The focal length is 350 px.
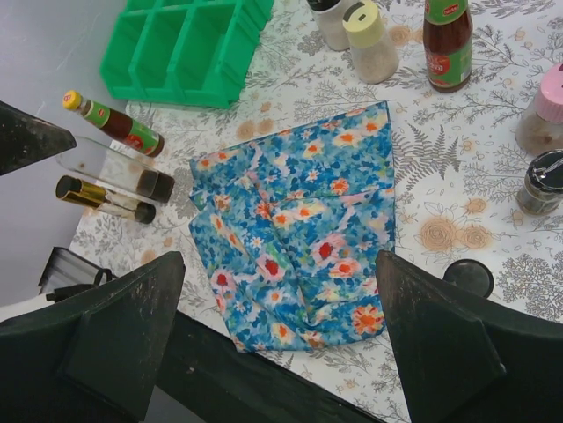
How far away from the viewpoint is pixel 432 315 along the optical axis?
94 millimetres

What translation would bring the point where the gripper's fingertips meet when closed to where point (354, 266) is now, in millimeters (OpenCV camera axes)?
(99, 49, 312)

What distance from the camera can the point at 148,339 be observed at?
0.358 ft

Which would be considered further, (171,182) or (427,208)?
(171,182)

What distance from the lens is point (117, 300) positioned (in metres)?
0.090

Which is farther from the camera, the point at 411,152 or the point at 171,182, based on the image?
the point at 171,182

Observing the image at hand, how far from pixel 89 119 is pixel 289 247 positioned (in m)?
0.412

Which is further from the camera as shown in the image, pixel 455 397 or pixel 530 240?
pixel 530 240

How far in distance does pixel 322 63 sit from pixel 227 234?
1.070ft

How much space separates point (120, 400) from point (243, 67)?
63.2cm

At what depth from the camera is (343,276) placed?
0.463m

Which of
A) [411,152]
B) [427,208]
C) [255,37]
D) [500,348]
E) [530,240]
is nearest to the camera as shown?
[500,348]

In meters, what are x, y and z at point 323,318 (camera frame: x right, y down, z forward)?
(0.053, 0.132, 0.444)

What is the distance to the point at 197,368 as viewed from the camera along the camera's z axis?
544 mm

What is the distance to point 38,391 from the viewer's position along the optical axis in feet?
0.205

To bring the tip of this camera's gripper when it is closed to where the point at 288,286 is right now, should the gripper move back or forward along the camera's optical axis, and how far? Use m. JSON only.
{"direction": "forward", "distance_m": 0.309}

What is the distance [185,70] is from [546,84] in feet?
1.858

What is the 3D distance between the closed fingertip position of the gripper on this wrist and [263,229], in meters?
0.363

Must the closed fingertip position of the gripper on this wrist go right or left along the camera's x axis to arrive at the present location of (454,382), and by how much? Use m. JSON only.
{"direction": "right", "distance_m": 0.043}

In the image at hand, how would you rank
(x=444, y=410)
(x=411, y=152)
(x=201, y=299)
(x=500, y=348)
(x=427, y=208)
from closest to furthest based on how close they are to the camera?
(x=500, y=348)
(x=444, y=410)
(x=427, y=208)
(x=411, y=152)
(x=201, y=299)

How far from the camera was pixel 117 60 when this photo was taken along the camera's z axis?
2.559ft

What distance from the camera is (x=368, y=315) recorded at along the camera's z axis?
0.418 metres

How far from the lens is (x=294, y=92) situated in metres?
0.592

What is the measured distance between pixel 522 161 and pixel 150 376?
0.460 metres

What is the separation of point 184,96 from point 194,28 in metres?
0.128

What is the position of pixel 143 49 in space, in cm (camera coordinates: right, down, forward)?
(-28.2, -33.8, 70.0)

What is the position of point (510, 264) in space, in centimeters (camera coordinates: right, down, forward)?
(26.0, 5.6, 38.9)
